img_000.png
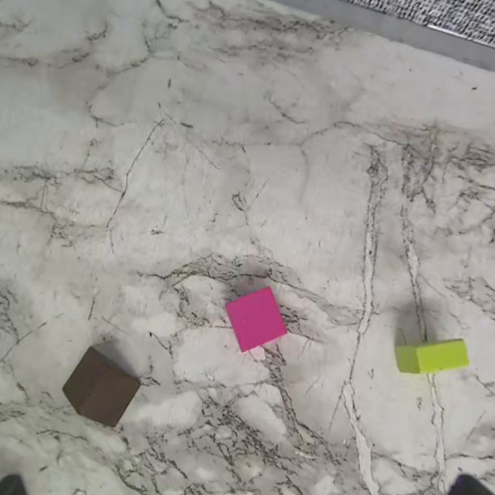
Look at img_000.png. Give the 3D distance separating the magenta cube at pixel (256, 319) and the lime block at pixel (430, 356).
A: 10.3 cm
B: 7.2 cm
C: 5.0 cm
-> A
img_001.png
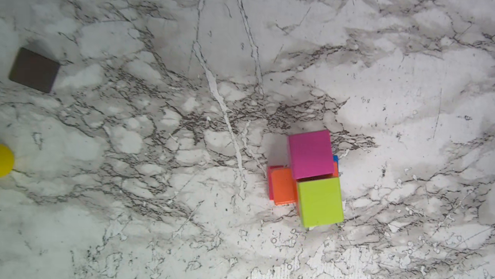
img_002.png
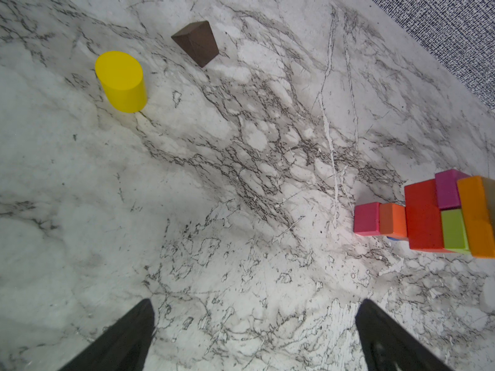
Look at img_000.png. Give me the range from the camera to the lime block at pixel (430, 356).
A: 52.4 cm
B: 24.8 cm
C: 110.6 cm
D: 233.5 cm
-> B
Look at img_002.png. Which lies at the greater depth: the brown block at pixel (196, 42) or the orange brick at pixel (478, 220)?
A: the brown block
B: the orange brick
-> A
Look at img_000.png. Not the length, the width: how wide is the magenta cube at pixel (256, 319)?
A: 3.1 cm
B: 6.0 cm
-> A
